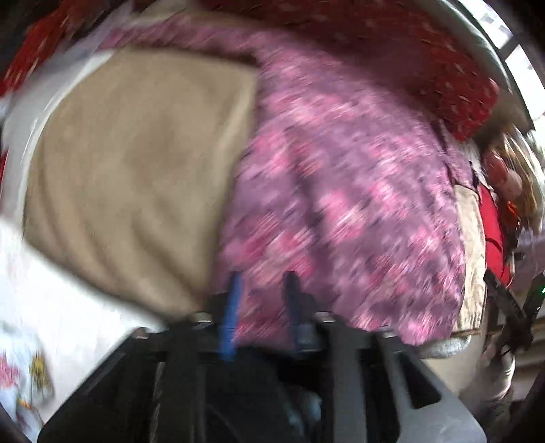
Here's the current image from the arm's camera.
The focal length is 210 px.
(1) the beige blanket at <136, 164> further from lens than the surface at <344, 128>
Solution: no
(2) How far does the camera sit from the surface at <196, 164>? Measure in centimeters.
Solution: Along the camera's viewing axis, the surface at <196, 164> is 18.5 cm out.
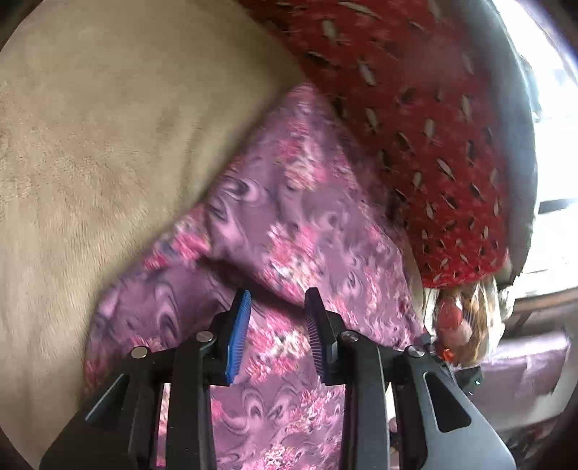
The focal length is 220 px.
(3) the red crocheted cover at <415, 109> further from lens than the surface at <232, 212>
Solution: yes
(4) How far does the camera sit from the doll-like toy at <459, 325>? Measure in centimeters.
Solution: Along the camera's viewing axis, the doll-like toy at <459, 325> is 66.4 cm out.
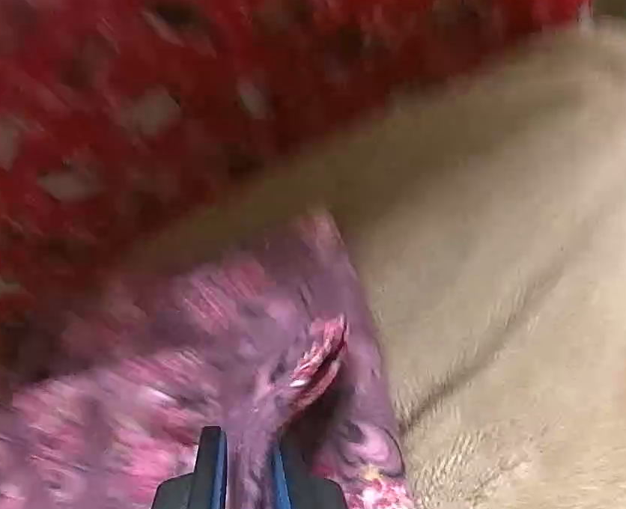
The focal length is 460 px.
(5) the surface at <406, 403> further from lens than the surface at <98, 120>
Solution: no
(6) How far does the camera sit from the beige blanket at <603, 331>? Measure in centimeters.
Solution: Along the camera's viewing axis, the beige blanket at <603, 331> is 12.6 cm out.
